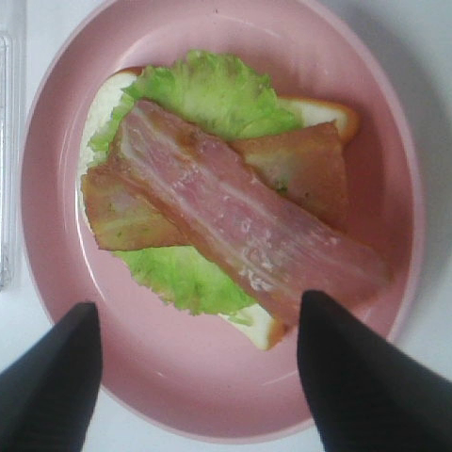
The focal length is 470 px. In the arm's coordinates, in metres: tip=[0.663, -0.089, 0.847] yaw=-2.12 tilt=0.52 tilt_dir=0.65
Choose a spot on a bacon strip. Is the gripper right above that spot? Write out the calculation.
Bacon strip: pixel (272, 247)
Going straight down, the gripper lands at: (277, 257)
Error right in the image ≈ -0.002 m
Error up in the image ≈ 0.003 m
Image right, in the arm's axes = (cos(yaw), sin(yaw)) = (cos(-2.12), sin(-2.12)) = (-0.522, -0.853)
Image up, in the arm's axes = (-sin(yaw), cos(yaw)) = (0.853, -0.522)
Move = error right * image right + error up * image up = -0.002 * (-0.522, -0.853) + 0.003 * (0.853, -0.522) = (0.004, 0.000) m
Goal = tip + move = (0.663, -0.089) + (0.004, 0.000) = (0.667, -0.089) m
Length of the move = sqrt(0.004^2 + 0.000^2) = 0.004 m
Lined up (within 0.02 m)? 0.004 < 0.02, so yes
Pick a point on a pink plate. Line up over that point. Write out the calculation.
Pink plate: pixel (181, 369)
Going straight down, the gripper lands at: (277, 257)
Error right in the image ≈ -0.059 m
Error up in the image ≈ -0.080 m
Image right, in the arm's axes = (cos(yaw), sin(yaw)) = (cos(-2.12), sin(-2.12)) = (-0.522, -0.853)
Image up, in the arm's axes = (-sin(yaw), cos(yaw)) = (0.853, -0.522)
Move = error right * image right + error up * image up = -0.059 * (-0.522, -0.853) + (-0.080) * (0.853, -0.522) = (-0.037, 0.092) m
Goal = tip + move = (0.663, -0.089) + (-0.037, 0.092) = (0.626, 0.003) m
Length of the move = sqrt((-0.037)^2 + 0.092^2) = 0.099 m
Lined up to begin with (within 0.02 m)? 0.099 >= 0.02, so no
